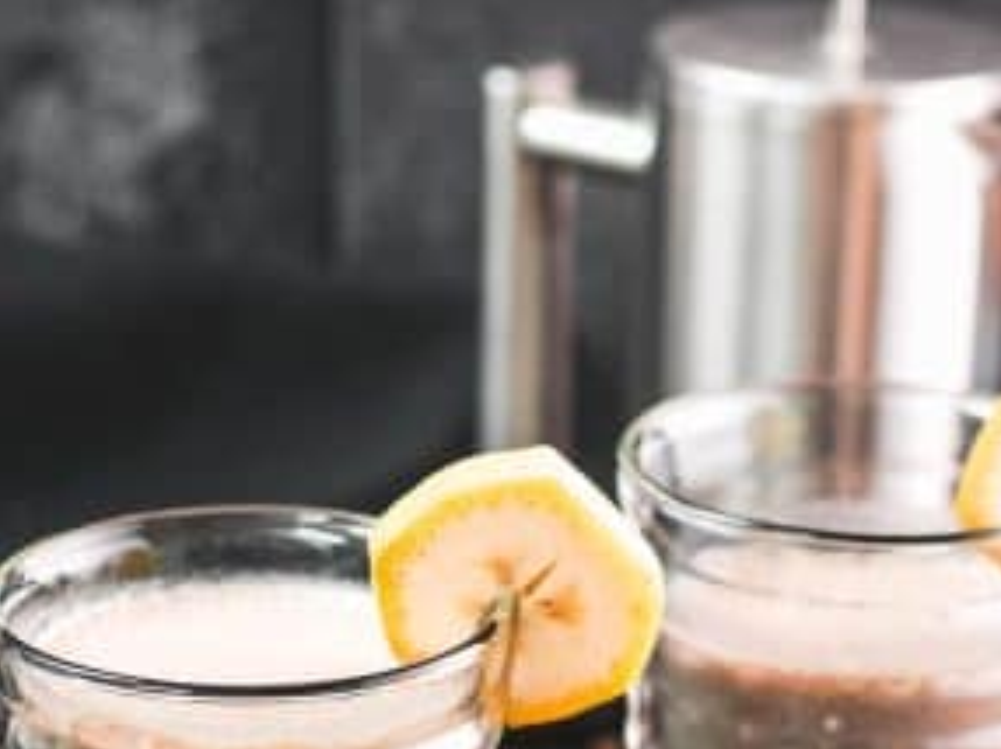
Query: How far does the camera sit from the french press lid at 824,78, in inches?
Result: 41.6
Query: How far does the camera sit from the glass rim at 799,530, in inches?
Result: 33.3
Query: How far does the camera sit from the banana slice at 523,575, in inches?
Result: 31.9
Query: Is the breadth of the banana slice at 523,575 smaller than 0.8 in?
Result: no
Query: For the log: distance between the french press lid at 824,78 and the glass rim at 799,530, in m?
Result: 0.235
